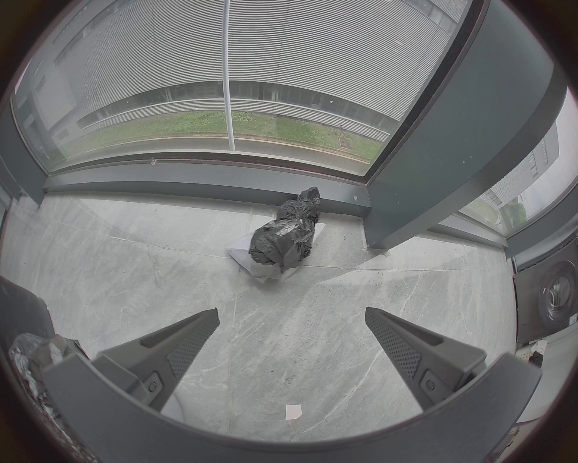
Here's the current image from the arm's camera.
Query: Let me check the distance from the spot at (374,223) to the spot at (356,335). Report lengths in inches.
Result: 9.3in
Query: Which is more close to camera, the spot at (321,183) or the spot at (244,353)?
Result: the spot at (244,353)
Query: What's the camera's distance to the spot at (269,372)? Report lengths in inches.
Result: 8.1in
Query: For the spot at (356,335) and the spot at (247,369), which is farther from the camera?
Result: the spot at (356,335)
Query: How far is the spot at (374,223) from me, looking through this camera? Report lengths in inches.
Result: 12.6in
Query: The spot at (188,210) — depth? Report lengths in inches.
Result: 11.8in
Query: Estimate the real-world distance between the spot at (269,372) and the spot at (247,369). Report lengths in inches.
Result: 1.5in
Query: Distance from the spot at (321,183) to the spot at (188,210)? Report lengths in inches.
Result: 11.7in
